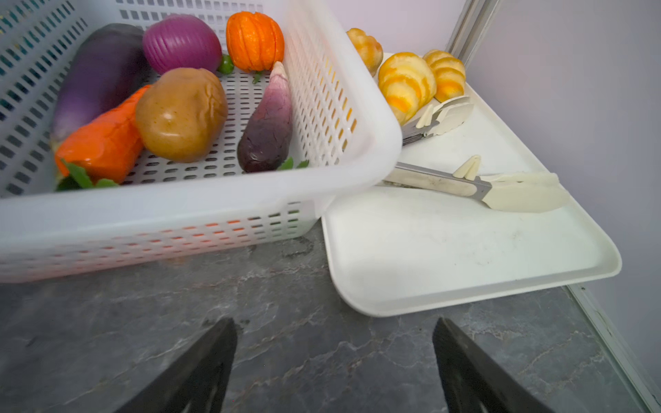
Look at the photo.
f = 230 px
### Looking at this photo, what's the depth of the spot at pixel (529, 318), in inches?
6.9 inches

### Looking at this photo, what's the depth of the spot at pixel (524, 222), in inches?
8.8 inches

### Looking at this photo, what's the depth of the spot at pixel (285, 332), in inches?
5.9 inches

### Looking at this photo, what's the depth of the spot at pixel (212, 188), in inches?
3.2 inches

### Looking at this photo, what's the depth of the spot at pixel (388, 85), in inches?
11.8 inches

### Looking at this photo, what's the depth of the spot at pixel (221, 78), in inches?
11.5 inches

